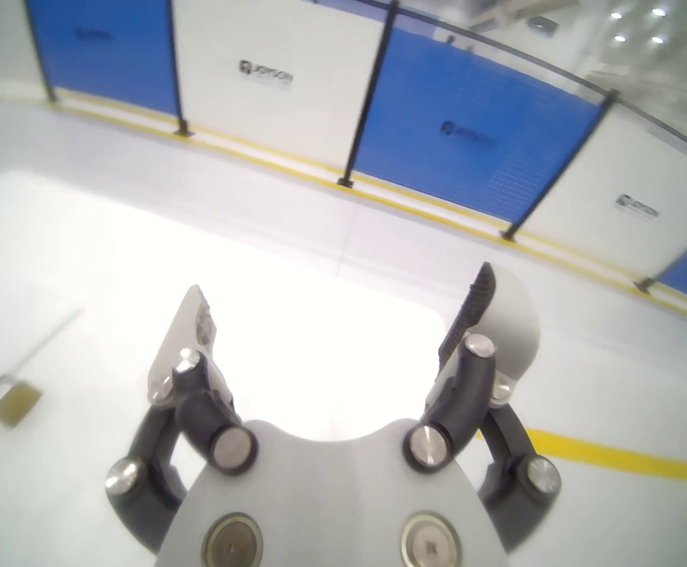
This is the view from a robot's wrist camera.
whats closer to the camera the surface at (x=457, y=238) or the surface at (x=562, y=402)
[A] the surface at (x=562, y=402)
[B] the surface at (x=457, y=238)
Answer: [A]
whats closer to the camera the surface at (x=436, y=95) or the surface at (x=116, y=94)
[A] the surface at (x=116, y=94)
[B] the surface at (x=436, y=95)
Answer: [B]
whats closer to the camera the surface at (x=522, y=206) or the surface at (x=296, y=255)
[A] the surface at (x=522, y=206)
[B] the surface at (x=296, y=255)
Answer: [B]
